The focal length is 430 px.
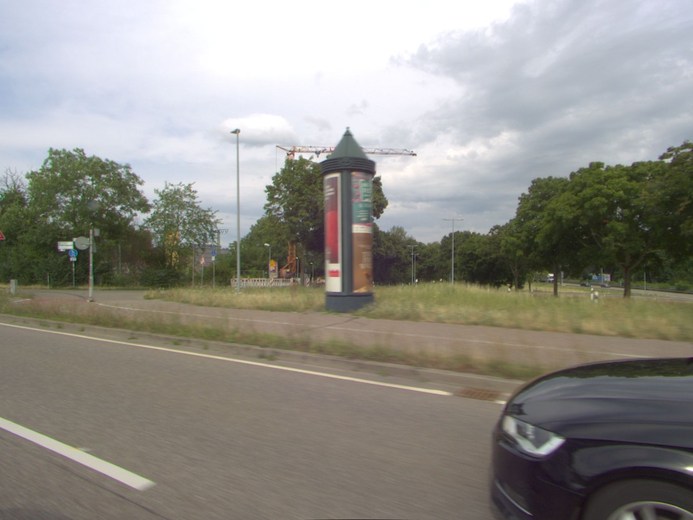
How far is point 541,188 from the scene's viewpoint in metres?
49.1

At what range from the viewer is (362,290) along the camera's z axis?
12.6m

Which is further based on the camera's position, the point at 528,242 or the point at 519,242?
the point at 528,242

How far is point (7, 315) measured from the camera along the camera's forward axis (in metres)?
13.3

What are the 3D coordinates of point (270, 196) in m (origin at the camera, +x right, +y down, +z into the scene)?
(-6.89, -5.55, 39.19)

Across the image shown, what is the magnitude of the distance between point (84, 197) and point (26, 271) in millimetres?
7206

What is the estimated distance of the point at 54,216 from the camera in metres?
38.4

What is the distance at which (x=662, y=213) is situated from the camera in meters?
29.6

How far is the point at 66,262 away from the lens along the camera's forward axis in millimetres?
33682

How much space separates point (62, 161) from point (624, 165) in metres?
44.6

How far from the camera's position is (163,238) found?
118 feet

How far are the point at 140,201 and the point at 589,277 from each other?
158 feet

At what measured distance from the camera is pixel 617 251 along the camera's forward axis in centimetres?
3873

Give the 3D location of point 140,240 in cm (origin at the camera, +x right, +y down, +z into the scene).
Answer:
(-1744, -161, 3655)

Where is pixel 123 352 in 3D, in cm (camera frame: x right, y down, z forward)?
(-402, 160, 775)

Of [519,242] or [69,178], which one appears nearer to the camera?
[69,178]

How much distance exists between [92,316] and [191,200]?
2999 cm

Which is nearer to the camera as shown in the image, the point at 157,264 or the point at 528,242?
the point at 157,264

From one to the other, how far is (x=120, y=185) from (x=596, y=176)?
3887 centimetres

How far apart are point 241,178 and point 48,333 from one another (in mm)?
14038

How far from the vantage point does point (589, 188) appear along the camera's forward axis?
114ft

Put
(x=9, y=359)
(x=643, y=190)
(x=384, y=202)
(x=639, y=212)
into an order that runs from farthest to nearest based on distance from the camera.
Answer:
1. (x=384, y=202)
2. (x=639, y=212)
3. (x=643, y=190)
4. (x=9, y=359)

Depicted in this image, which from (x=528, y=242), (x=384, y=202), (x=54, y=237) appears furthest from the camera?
(x=528, y=242)
